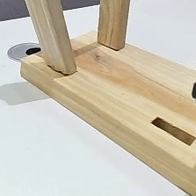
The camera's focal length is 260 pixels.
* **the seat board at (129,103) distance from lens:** 10.8 in
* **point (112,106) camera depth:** 10.6 in
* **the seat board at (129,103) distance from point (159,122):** 1.5 in
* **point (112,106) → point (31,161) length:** 3.7 in
